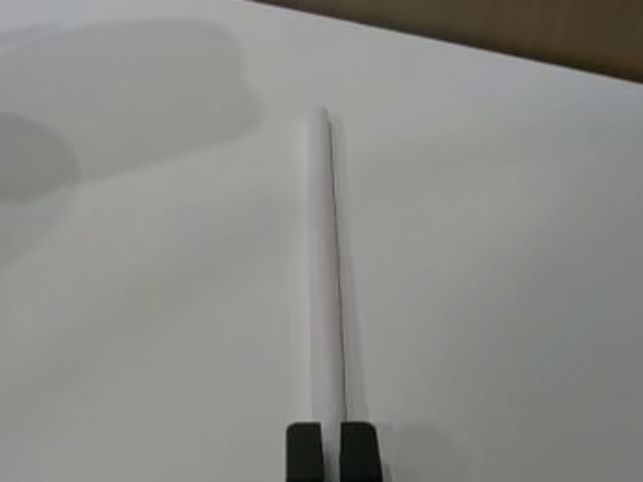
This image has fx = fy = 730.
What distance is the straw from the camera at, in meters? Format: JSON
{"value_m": 0.225}

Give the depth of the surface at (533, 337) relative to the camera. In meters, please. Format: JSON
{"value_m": 0.216}

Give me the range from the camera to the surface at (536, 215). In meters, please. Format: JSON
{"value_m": 0.253}

